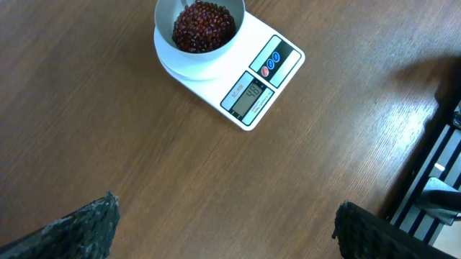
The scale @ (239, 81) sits 11 inches from the gripper's fingertips.
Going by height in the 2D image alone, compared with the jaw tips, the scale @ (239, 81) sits higher.
